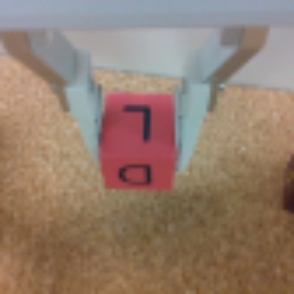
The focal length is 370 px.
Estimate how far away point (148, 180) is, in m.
0.196
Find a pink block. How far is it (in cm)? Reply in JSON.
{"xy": [138, 152], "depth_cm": 17.3}
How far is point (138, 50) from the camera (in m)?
0.315
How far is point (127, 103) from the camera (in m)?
0.188
